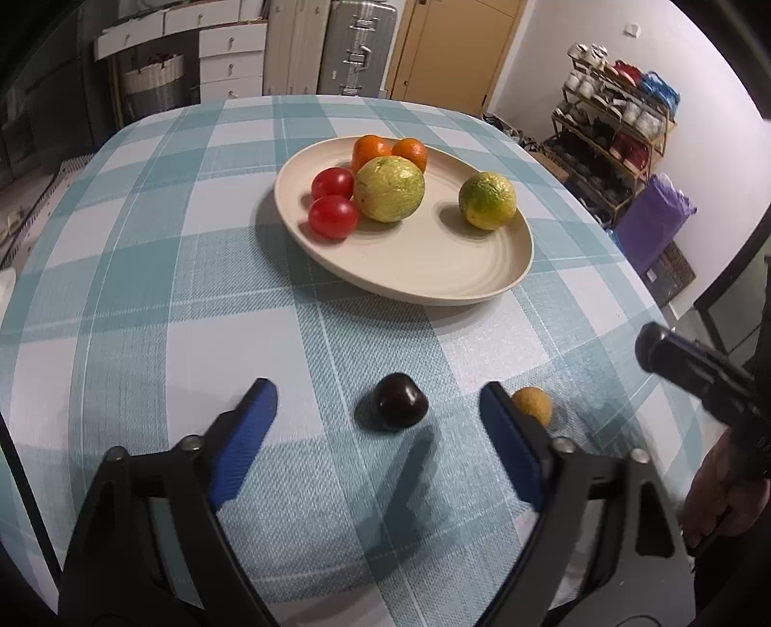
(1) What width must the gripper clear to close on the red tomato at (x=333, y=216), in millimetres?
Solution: about 36 mm
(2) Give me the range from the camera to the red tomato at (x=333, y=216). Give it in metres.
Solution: about 0.199 m
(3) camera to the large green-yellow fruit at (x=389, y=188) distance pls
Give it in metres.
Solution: about 0.202 m
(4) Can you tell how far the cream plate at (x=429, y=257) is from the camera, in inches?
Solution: about 8.8 in
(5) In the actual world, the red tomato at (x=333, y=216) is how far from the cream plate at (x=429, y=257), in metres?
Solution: about 0.079 m
